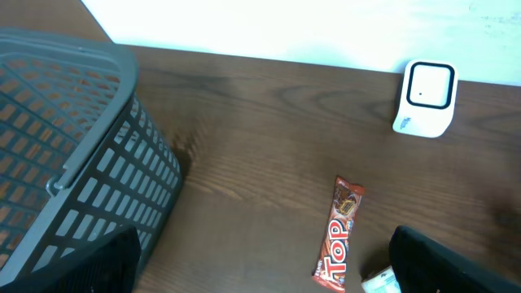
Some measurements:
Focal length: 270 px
### What planar move lines the claw up with the red-orange candy bar seen at (331, 264), no forward motion?
(A) left: 10.9cm, down: 27.6cm (B) right: 10.9cm, down: 27.6cm (C) right: 10.9cm, up: 27.6cm (D) left: 10.9cm, up: 27.6cm
B

### gripper has to go left to reach the dark grid-walled basket seen at (91, 174)?
(A) Yes (B) No
A

### What is the depth gap between the gripper fingertips and the red-orange candy bar seen at (331, 264), along the approach direction only?
(A) 60.7cm (B) 13.2cm (C) 36.5cm (D) 22.0cm
D

